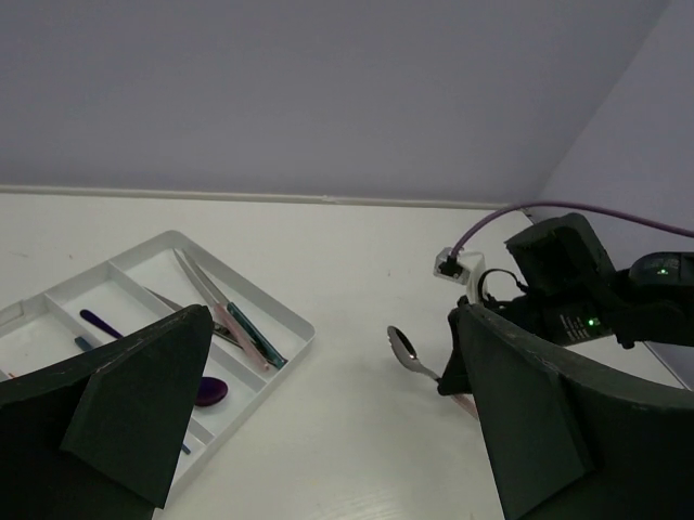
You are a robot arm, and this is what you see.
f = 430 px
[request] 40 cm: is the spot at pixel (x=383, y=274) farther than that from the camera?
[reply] yes
